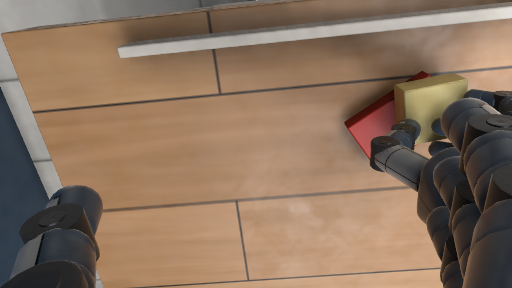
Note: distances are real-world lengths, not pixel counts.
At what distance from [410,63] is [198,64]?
206mm

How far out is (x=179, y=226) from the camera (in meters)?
0.414

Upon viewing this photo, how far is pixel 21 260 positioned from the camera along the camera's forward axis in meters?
0.097

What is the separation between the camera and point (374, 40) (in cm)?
31.7

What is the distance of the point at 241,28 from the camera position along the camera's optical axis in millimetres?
314

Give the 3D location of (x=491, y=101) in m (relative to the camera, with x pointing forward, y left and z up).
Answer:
(0.272, -0.191, 0.034)

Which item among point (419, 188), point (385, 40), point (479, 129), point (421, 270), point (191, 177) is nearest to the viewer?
point (479, 129)

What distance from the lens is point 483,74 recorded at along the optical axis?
329mm

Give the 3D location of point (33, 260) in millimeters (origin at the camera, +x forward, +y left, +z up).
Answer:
(94, 62, -33)

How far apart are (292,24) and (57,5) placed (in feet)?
3.600

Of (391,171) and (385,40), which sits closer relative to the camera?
(391,171)

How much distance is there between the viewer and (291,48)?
1.053 feet

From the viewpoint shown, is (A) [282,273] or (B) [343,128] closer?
(B) [343,128]

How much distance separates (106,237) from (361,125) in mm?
335

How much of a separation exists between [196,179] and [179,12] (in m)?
0.179

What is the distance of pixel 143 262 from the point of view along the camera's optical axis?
0.440 metres

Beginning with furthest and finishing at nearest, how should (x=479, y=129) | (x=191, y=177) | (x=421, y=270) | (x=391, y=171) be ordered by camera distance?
(x=421, y=270)
(x=191, y=177)
(x=391, y=171)
(x=479, y=129)

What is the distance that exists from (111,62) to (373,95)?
0.262 m

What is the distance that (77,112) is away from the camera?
0.351m

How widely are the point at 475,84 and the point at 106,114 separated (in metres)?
0.376

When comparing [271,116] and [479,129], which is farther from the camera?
[271,116]

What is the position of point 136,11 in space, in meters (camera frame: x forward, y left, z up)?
(1.104, 0.393, 0.436)

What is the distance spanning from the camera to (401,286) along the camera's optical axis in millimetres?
453
